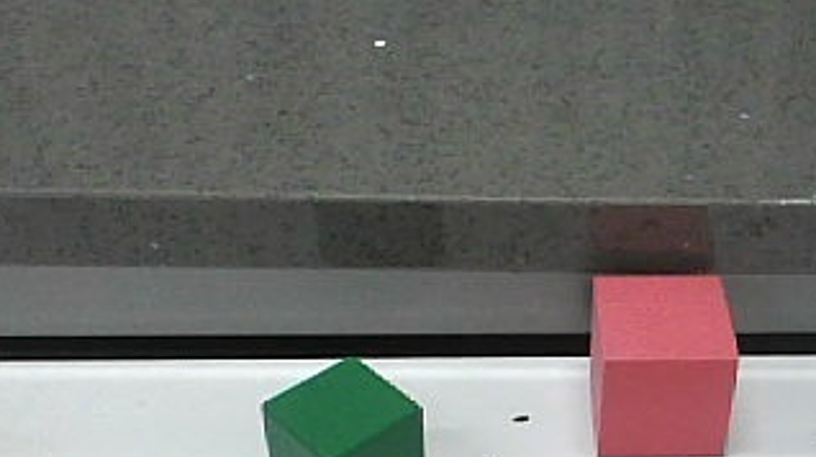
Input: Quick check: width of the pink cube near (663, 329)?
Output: 6.2 cm
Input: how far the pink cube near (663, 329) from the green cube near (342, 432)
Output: It's about 14.6 cm.
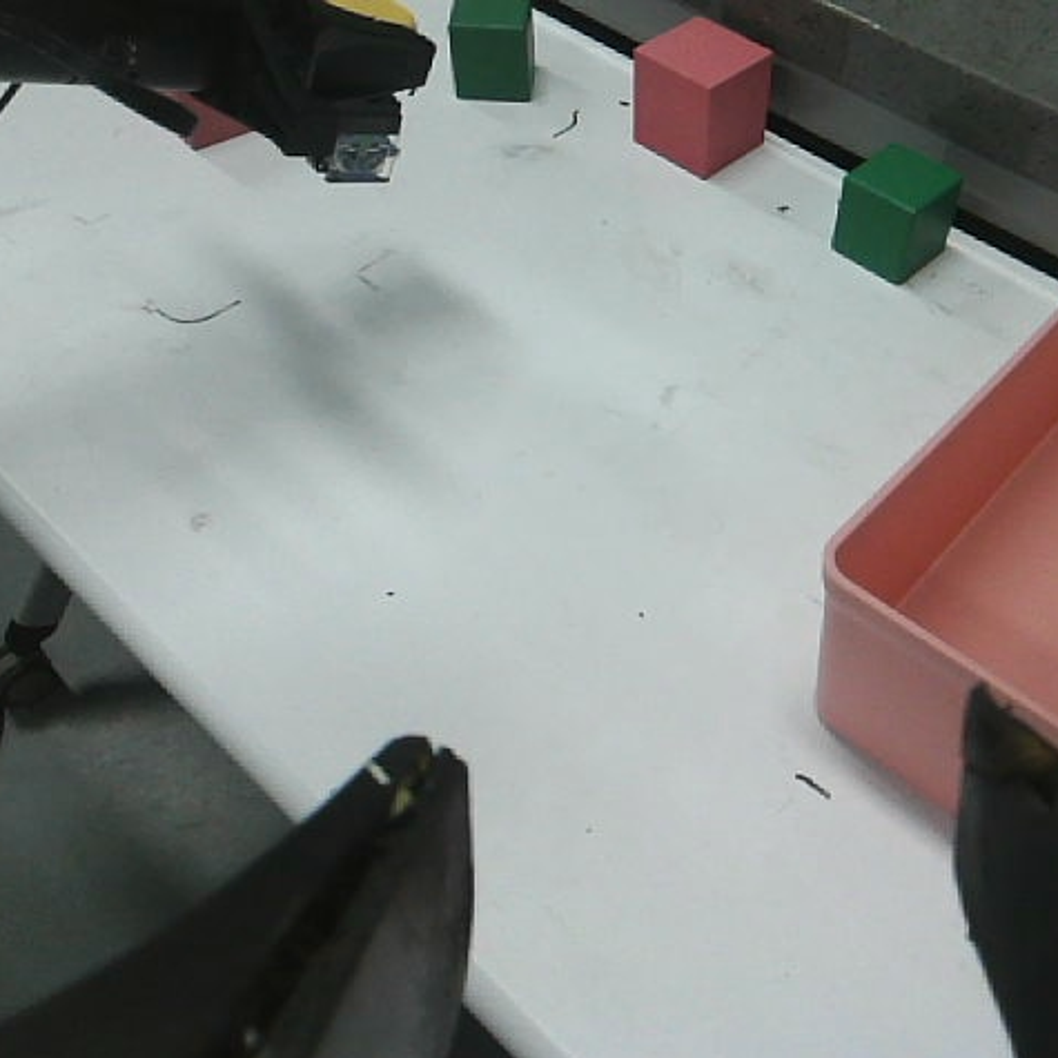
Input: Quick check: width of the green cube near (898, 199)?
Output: 6.5 cm
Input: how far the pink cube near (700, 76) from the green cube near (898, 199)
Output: It's about 14.1 cm.
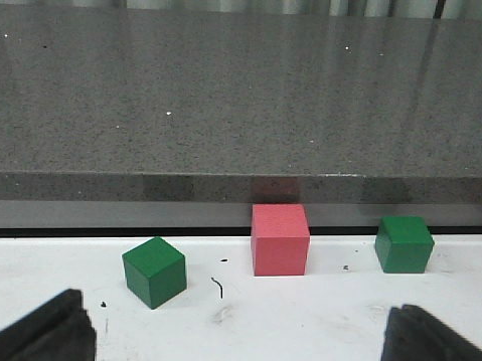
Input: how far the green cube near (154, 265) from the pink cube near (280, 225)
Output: It's about 14.5 cm.
